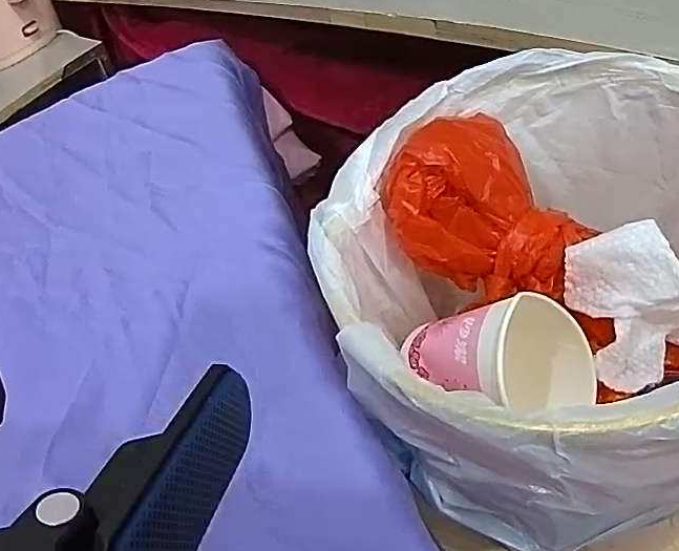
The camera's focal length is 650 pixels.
Q1. Need depth of pixel (436,398) from the camera. (Unit: centimeters) Number only.
A1. 23.6

Q2. Could you estimate how far pixel (18,193) is from the camera, in centimeters? Number only.
A2. 51.1

Q3. Pixel (129,407) is how far from the camera, in centimeters? Number only.
A3. 31.4

